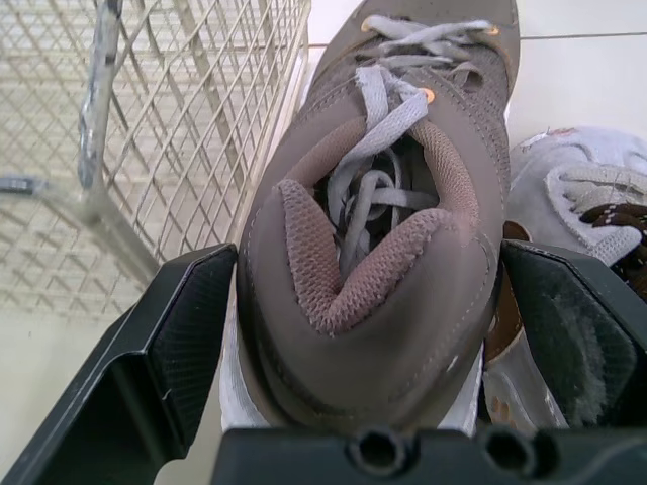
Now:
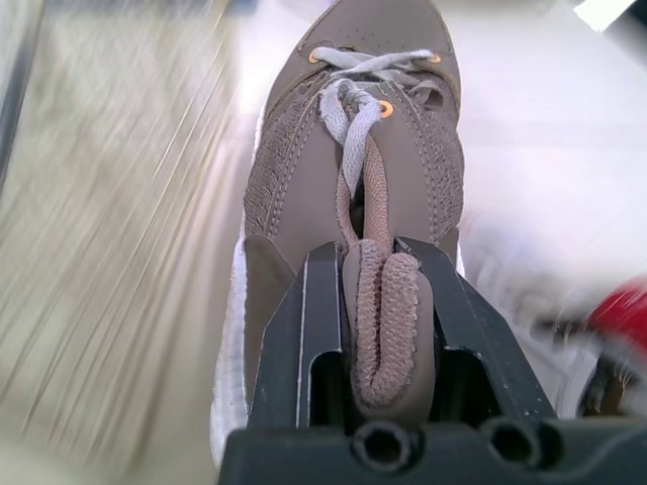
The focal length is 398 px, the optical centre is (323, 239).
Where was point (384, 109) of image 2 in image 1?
moved
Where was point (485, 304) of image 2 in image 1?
on the gripper
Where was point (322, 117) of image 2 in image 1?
moved
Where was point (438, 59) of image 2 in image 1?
moved
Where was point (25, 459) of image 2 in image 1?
hidden
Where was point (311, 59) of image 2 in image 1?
moved
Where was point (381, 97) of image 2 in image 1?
moved
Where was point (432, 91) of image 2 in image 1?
moved
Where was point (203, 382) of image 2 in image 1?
hidden
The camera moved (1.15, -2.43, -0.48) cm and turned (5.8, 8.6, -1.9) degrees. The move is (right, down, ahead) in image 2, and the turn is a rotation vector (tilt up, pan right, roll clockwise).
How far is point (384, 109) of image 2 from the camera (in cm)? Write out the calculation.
Match in image 1: it moved, so can't triangulate
Estimated depth ≈ 11.3 cm
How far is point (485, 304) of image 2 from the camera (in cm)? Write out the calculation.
Match in image 1: it moves with the camera, so can't triangulate
Estimated depth ≈ 6.6 cm
